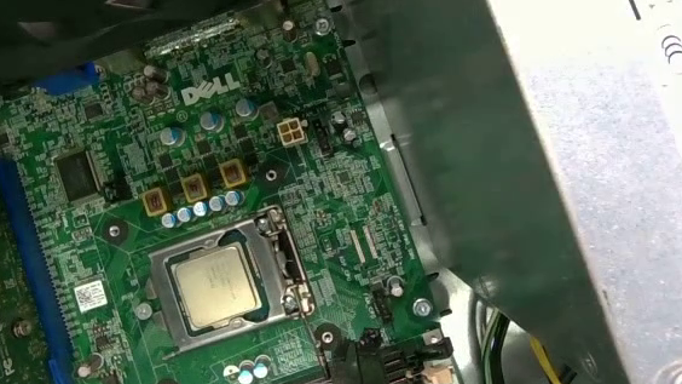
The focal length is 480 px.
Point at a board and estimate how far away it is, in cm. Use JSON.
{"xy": [139, 143], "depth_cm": 21.7}
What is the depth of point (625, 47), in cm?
7.2
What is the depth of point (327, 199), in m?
0.214
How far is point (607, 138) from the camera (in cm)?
7.2
